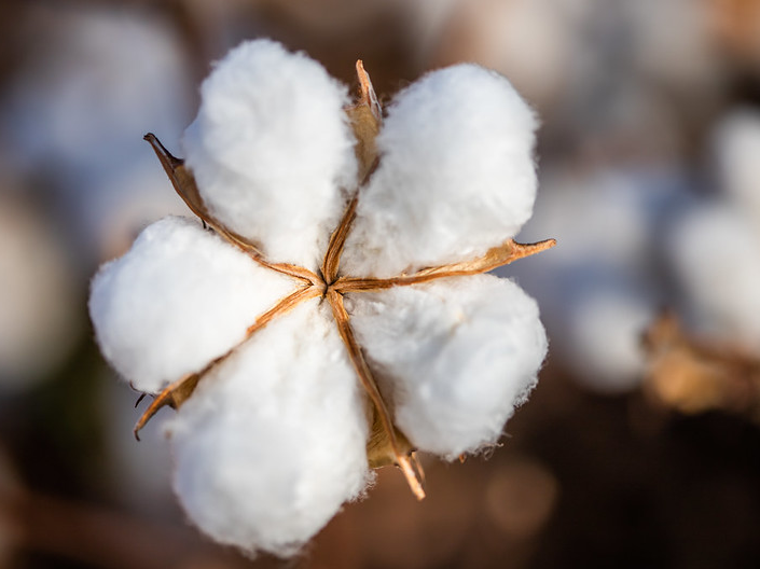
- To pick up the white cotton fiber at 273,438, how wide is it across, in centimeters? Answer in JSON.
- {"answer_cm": 3.0}
